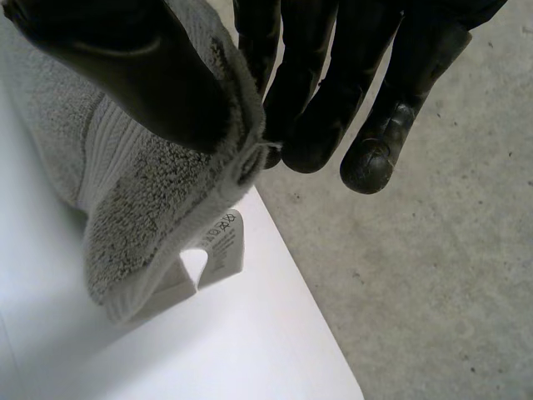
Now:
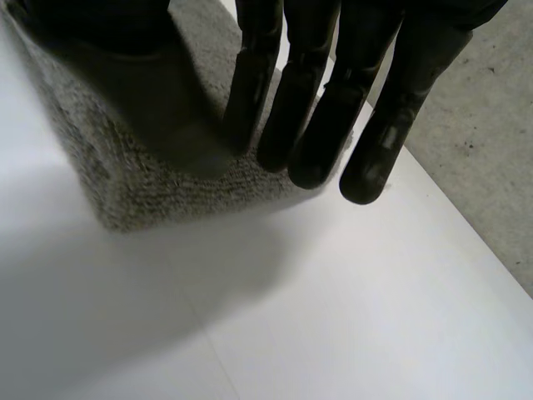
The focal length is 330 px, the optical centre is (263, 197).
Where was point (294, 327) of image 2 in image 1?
[65, 294]
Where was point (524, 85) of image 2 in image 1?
[331, 160]
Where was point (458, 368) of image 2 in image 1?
[194, 338]
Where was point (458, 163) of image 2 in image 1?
[288, 208]
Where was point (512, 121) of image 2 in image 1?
[323, 184]
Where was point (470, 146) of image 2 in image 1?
[297, 196]
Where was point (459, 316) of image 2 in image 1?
[219, 310]
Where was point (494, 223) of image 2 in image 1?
[305, 256]
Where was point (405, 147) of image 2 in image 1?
[256, 189]
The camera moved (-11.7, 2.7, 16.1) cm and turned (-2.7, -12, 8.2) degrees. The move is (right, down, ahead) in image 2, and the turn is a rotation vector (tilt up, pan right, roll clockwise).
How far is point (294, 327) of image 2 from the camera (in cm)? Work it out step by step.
Match in image 1: (65, 294)
Lens distortion: small
With the camera's turn undone = (65, 294) rotated by (2.7, 12, -8.2) degrees = (164, 289)
Parallax in x = 164 - 294 = -130 px
Pixels from centre = 164 - 263 = -99 px
Depth = (focal length × move right - pixels from centre × move ahead) / parallax = (330 × (-11.7) - (-99) × 16.1) / (-130) = (-3861 - (-1593.9)) / (-130) = -2267.1 / (-130) = 17.4 cm
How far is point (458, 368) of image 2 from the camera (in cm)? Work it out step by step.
Match in image 1: (194, 338)
Lens distortion: small
With the camera's turn undone = (194, 338) rotated by (2.7, 12, -8.2) degrees = (283, 321)
Parallax in x = 283 - 458 = -175 px
Pixels from centre = 283 - 263 = 20 px
Depth = (focal length × move right - pixels from centre × move ahead) / parallax = (330 × (-11.7) - 20 × 16.1) / (-175) = (-3861 - 322) / (-175) = -4183 / (-175) = 23.9 cm
